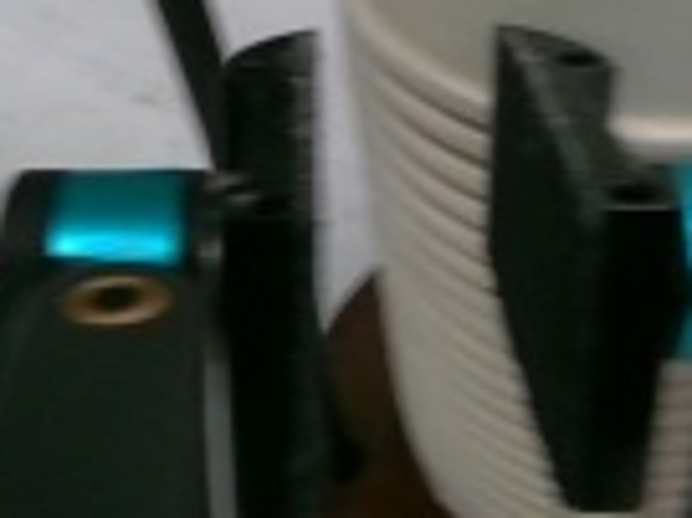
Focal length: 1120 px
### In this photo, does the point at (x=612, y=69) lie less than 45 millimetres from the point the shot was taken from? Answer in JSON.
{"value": false}

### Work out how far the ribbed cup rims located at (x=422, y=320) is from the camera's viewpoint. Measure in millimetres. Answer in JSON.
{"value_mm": 145}

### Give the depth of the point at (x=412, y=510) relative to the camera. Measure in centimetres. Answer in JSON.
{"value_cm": 18}

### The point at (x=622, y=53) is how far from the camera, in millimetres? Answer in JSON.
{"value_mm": 90}

